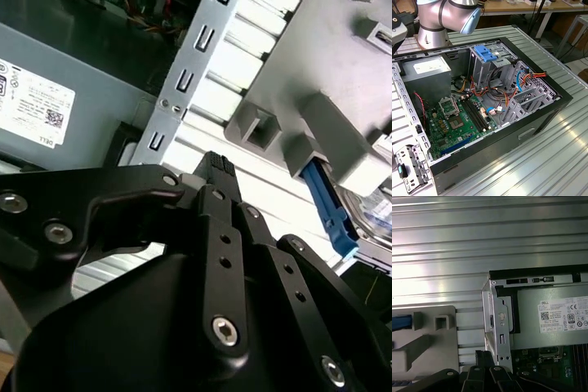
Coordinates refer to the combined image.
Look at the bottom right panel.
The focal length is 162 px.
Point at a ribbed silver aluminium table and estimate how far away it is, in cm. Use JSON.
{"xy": [466, 257], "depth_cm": 37.4}
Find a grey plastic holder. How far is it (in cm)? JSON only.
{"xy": [417, 355], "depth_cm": 27.2}
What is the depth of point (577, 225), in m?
0.38
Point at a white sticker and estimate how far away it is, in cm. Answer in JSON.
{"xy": [555, 318], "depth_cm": 20.8}
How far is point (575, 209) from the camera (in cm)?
38.2
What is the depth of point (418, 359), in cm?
35.1
